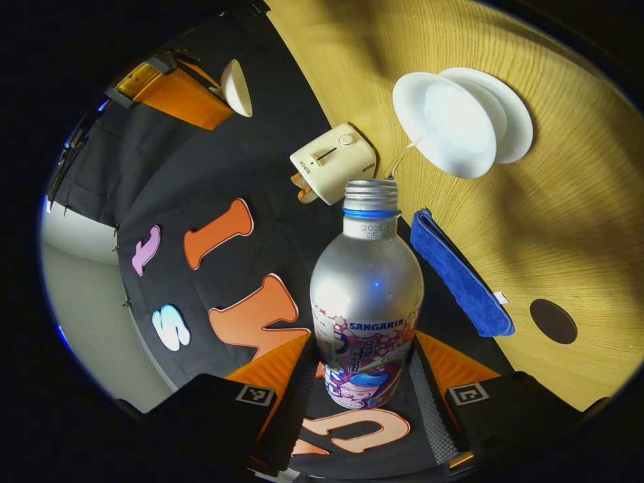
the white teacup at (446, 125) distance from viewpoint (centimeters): 11.3
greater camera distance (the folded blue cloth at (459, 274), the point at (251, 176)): point at (251, 176)
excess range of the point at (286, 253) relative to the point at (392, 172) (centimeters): 18.7
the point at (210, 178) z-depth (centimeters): 67.4
